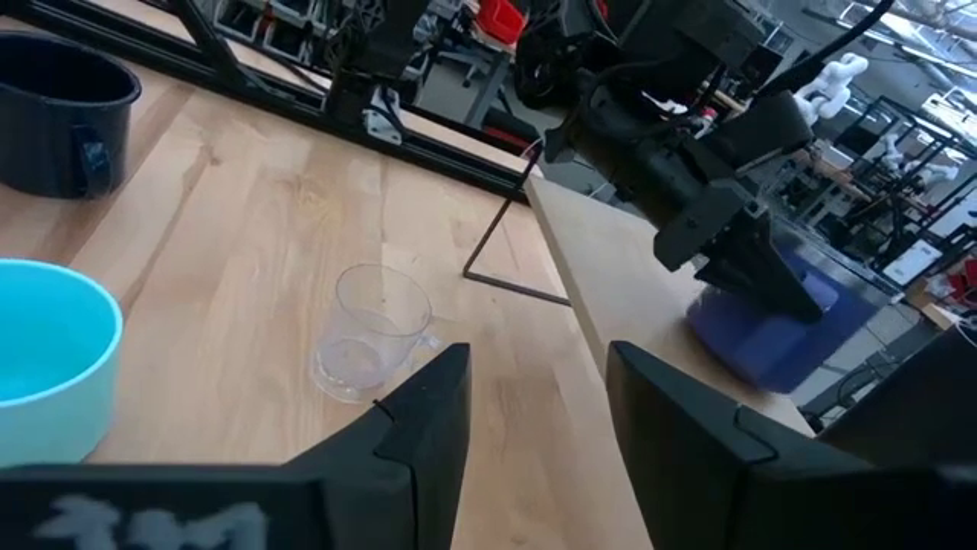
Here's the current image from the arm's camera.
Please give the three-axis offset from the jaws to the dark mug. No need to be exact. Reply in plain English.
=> 32 centimeters left, 2 centimeters up and 27 centimeters forward to reach the dark mug.
